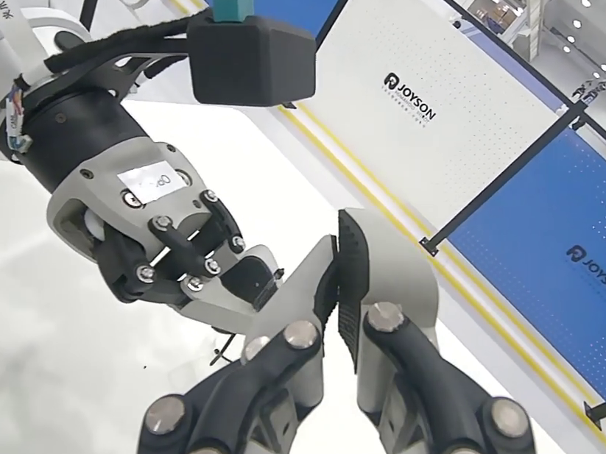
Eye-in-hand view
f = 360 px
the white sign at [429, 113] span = 1.22 meters
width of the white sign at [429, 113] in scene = 0.86 meters
